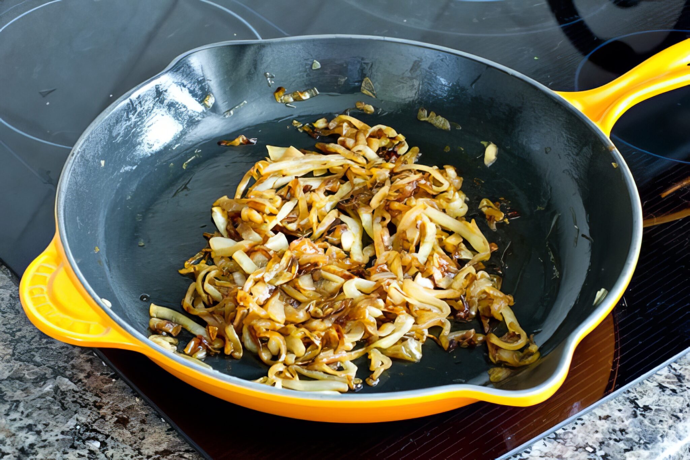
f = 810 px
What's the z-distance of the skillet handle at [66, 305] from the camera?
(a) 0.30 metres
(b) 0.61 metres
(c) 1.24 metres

(a)

